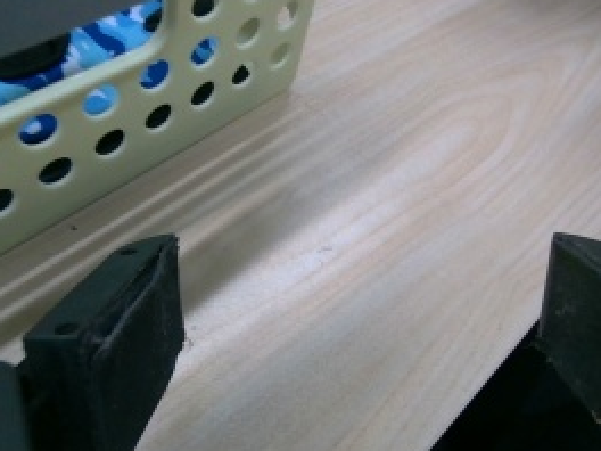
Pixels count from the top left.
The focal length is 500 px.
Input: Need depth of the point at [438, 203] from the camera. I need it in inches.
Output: 6.5 inches.
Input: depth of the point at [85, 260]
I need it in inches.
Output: 5.3 inches.
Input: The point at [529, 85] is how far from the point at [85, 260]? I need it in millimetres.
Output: 187 millimetres.
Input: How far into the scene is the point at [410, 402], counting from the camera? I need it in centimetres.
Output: 13.0 centimetres.
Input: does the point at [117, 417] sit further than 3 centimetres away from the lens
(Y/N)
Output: Y.
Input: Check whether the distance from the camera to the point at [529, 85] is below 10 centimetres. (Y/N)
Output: N.
